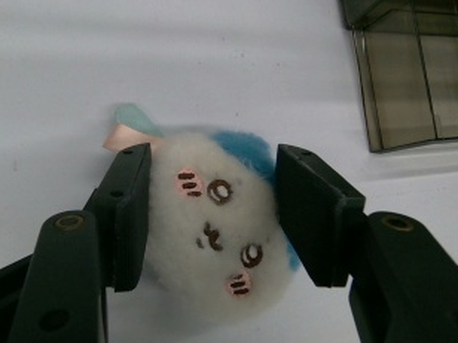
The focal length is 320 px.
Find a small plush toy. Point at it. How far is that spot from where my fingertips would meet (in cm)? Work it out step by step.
Where the fingertips would meet: at (220, 173), depth ≈ 11.2 cm
Small plush toy: at (220, 257), depth ≈ 8.3 cm
Forward = object depth − fingertip depth = 8.3 − 11.2 = -2.9 cm
Right of the fingertips ≈ -0.2 cm
Down from the fingertips ≈ 2.1 cm
Total distance = √(forward² + right² + down²) = √((-2.9)² + (-0.2)² + 2.1²) = 3.6 cm
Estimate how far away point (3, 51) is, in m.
0.121
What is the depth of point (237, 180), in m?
0.088
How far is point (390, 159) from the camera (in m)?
0.163
